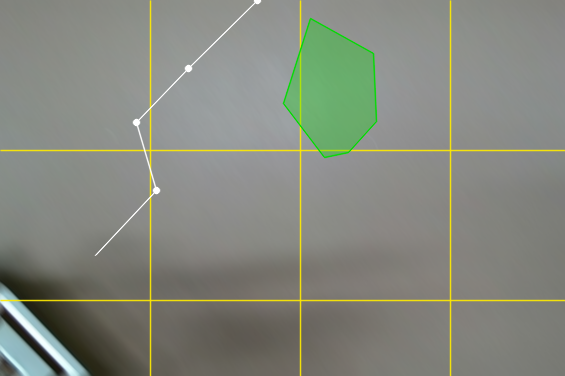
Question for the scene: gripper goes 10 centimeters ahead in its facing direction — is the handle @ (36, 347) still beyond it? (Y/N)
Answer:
Y
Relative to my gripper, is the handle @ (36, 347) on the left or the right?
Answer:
Left
